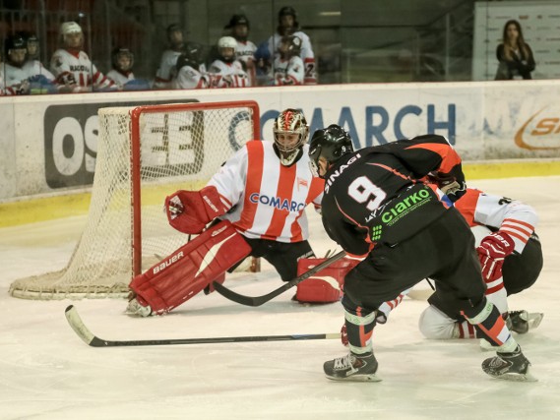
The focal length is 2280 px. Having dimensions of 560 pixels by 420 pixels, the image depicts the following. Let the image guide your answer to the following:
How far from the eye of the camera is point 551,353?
25.8 feet

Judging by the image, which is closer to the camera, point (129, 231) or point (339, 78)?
point (129, 231)

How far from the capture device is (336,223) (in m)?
6.82

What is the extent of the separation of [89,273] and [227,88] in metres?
6.31

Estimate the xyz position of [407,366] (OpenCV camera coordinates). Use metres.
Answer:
(0.43, 0.52, 7.63)

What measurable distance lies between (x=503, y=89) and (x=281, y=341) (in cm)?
1011

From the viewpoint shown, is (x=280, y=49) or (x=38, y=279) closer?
(x=38, y=279)

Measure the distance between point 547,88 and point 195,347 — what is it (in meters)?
10.5

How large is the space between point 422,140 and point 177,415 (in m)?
1.15

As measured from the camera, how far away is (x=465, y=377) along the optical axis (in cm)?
731

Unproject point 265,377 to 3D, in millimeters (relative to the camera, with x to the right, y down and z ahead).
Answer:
(-48, 544, 7422)

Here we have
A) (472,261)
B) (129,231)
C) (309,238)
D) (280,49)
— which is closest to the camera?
(472,261)

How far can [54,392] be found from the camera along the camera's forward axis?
7150 millimetres

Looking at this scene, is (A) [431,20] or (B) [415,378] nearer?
(B) [415,378]

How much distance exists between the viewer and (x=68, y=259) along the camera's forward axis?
1193 centimetres

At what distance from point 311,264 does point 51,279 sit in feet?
4.97

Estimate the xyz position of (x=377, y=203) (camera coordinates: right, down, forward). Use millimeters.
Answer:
(282, -20, 6597)

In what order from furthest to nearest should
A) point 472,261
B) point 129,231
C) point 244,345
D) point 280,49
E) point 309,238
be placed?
point 280,49 → point 309,238 → point 129,231 → point 244,345 → point 472,261

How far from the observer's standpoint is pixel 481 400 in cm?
679

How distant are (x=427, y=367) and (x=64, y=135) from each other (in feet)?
23.5

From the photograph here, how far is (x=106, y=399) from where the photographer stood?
22.9 feet

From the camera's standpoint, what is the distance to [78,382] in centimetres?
738

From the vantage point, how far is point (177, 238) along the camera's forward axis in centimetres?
1139
